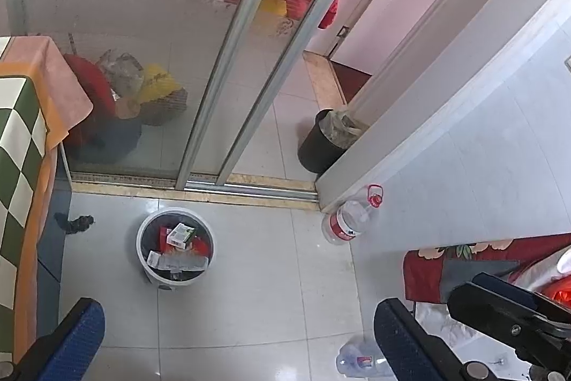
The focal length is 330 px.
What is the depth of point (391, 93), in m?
1.270
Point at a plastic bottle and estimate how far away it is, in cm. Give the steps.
Location: (348, 221)
Edges: (345, 201), (366, 229)
Size in the image = √((366 - 345)² + (229 - 201)²) = 35 px
Physical size ≈ 15.0 cm
Depth = focal length × physical size / size in the image = 330 × 15.0 / 35 = 141.4 cm
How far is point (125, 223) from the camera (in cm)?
119.7
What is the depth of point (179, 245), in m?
0.998
